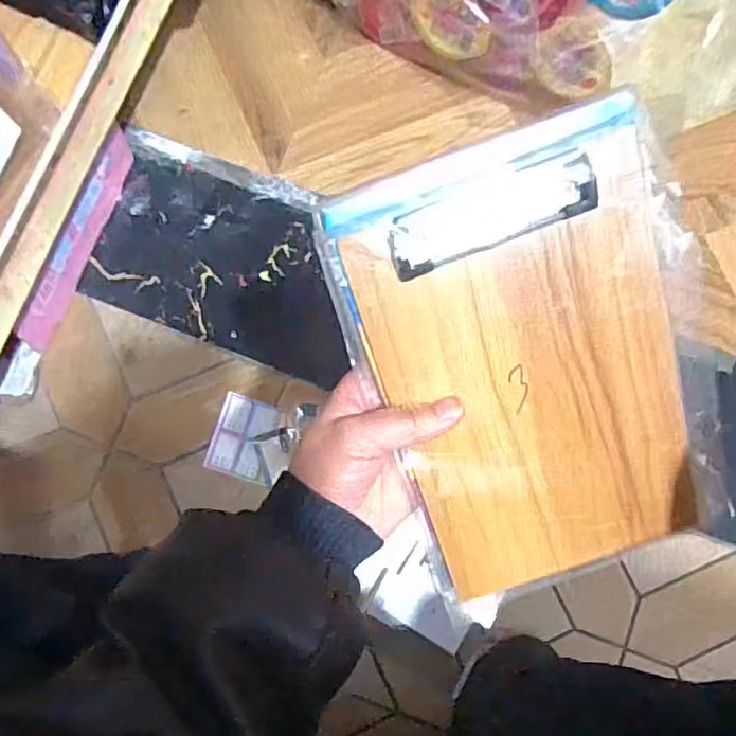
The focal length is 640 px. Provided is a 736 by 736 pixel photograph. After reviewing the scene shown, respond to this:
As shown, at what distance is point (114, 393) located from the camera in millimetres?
684

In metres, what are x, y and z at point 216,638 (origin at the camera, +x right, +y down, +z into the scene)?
(-0.070, 0.124, 0.273)

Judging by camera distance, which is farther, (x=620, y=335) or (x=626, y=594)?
(x=626, y=594)

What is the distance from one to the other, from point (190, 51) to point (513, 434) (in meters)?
0.660

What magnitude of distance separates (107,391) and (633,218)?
1.792 feet

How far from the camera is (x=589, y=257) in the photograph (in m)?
0.332

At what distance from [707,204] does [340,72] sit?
0.460 metres

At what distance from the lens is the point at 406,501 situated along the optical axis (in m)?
0.351

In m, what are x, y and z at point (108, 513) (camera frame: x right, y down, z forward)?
(-0.274, 0.156, 0.648)

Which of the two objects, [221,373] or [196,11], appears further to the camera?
[196,11]

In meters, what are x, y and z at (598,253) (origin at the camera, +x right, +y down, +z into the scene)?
(0.110, -0.050, 0.332)

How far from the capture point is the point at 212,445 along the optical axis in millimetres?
680

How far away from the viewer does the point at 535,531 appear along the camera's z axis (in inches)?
14.12

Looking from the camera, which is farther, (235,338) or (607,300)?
(235,338)

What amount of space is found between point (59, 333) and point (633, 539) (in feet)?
1.952

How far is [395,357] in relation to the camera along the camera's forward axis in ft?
1.098

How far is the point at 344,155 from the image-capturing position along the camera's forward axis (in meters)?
0.790

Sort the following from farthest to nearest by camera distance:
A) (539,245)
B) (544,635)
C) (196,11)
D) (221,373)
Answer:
(196,11) > (221,373) > (544,635) > (539,245)

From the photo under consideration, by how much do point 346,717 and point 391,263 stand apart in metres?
0.480

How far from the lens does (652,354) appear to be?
0.346 metres

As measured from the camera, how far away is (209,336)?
72.2cm

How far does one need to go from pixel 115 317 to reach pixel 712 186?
0.714 metres

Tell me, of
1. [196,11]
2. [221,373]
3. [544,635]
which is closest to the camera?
[544,635]
